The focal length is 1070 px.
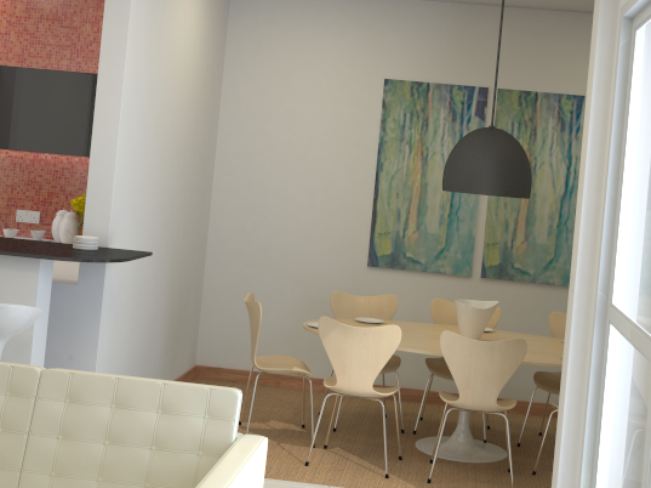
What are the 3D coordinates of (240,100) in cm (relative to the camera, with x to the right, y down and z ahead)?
(-69, -116, 866)

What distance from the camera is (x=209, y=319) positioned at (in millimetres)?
8805

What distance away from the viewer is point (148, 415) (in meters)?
4.18

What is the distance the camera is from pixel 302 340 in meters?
8.72

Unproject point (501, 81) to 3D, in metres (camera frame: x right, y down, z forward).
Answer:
(1.39, -1.28, 8.39)

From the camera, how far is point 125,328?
22.4 feet

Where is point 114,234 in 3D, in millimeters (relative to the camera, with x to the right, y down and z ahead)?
(-1239, -58, 6393)

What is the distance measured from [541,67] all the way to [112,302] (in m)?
3.90

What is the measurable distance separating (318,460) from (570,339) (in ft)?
6.71

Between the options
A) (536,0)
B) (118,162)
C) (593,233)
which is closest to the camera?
(593,233)

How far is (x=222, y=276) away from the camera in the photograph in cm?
877

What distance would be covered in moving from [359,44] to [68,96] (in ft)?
7.67

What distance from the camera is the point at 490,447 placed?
7385 mm

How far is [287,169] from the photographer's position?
8.65 m

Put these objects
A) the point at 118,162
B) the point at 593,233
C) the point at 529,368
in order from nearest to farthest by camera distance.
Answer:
the point at 593,233 < the point at 118,162 < the point at 529,368

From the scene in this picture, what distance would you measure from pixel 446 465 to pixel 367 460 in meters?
0.50

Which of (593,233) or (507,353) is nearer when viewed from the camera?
(593,233)

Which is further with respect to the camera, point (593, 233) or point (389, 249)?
point (389, 249)

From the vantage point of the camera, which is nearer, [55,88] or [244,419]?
[244,419]

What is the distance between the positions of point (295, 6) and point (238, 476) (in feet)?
18.2

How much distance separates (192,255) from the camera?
328 inches

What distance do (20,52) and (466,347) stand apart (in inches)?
186

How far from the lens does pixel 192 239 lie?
826 cm
